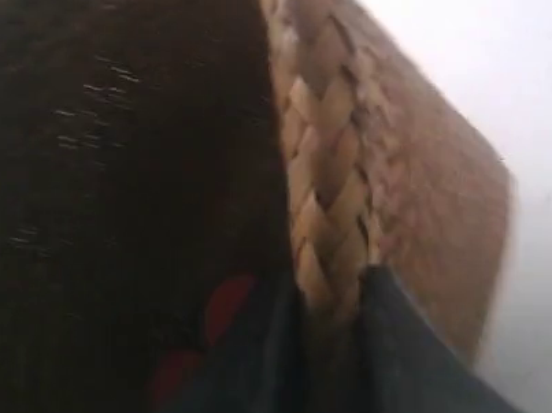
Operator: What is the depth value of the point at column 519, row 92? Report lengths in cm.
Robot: 34.5 cm, roughly.
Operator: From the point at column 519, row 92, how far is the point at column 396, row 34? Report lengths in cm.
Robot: They're about 9.6 cm apart.
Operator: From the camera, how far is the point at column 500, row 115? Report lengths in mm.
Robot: It's roughly 348 mm from the lens.
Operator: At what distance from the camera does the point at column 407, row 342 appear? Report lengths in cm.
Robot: Roughly 9.1 cm.
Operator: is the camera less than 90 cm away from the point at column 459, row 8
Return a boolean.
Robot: true
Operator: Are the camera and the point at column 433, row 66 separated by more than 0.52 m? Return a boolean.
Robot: false
